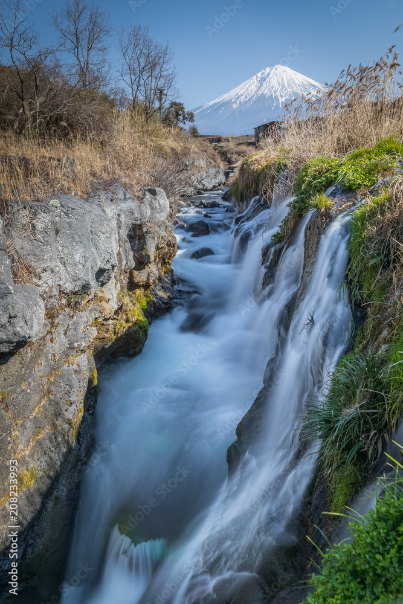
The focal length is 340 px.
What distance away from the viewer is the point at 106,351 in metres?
5.70

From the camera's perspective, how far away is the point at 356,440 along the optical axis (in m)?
2.26

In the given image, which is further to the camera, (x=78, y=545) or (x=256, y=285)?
(x=256, y=285)

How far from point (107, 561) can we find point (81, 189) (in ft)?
16.2

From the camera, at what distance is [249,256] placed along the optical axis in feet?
28.1

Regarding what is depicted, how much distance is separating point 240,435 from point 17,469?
95.7 inches

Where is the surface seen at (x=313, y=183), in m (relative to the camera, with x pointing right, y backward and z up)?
(1.77, -5.40, 1.87)

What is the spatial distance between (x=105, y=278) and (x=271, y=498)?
12.0 ft

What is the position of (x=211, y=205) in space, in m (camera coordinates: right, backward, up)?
(0.50, -16.70, 4.73)

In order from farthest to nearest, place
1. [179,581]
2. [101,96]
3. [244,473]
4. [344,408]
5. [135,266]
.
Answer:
[101,96] > [135,266] > [244,473] > [179,581] > [344,408]

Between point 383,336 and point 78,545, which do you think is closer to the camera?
point 383,336

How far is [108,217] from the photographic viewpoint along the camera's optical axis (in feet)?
17.3

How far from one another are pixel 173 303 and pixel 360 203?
4.62 meters

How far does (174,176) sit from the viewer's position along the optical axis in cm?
835

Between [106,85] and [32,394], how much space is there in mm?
13341

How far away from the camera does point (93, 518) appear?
4.05 m

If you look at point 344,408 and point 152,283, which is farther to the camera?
point 152,283

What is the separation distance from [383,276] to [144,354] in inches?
173

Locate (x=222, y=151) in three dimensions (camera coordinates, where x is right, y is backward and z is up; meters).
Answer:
(1.87, -31.23, 13.70)

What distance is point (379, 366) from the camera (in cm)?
245

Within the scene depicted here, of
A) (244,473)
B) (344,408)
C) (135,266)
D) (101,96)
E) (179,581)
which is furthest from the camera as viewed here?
(101,96)

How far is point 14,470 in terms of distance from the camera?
3.48 metres

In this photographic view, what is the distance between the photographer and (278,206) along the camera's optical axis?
309 inches
